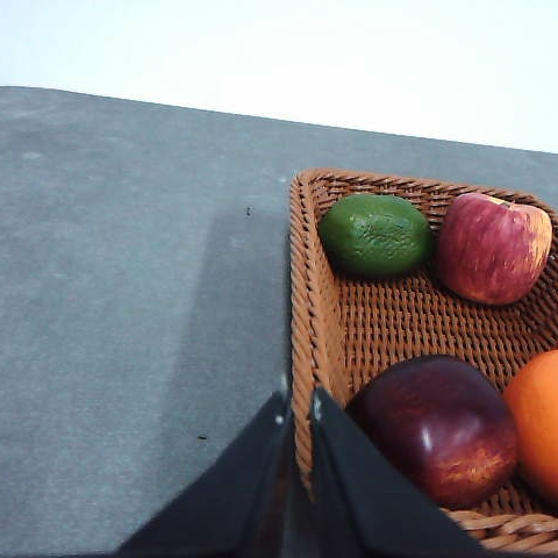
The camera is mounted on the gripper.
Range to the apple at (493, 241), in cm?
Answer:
Approx. 32.9 centimetres
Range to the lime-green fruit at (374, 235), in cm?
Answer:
Approx. 34.5 centimetres
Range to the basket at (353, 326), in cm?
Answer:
Approx. 32.7 centimetres
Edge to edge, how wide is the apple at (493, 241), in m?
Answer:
Approx. 0.068 metres
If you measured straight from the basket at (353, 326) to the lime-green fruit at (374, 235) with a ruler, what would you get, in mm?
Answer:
Approx. 62 millimetres
